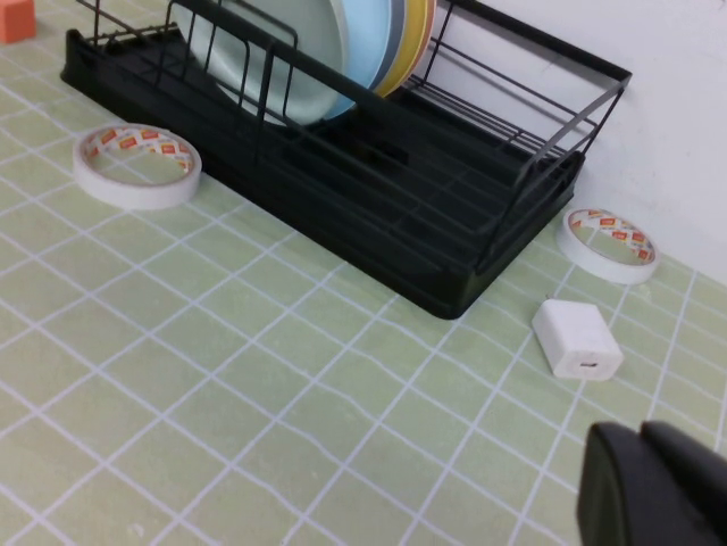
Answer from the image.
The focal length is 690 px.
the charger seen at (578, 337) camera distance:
19.1 inches.
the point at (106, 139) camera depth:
21.2 inches.
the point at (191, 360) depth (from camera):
16.2 inches.
